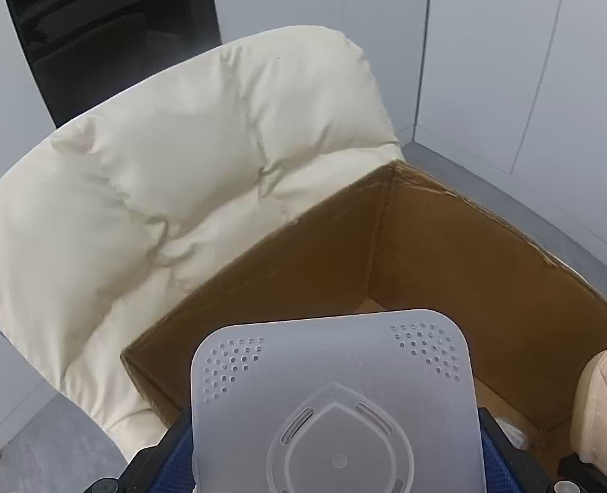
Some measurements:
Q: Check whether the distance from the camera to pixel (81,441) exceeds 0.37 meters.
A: yes
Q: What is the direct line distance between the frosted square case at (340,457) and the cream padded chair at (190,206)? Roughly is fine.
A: Around 0.35 meters.
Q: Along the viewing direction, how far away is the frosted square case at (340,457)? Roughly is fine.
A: 0.08 meters, roughly.
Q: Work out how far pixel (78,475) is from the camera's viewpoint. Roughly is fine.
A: About 0.70 meters from the camera.
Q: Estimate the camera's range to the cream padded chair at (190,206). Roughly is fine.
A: Its depth is about 0.39 meters.
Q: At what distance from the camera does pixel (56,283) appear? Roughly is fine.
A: 0.28 meters from the camera.
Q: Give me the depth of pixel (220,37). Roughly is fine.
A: 0.71 meters.
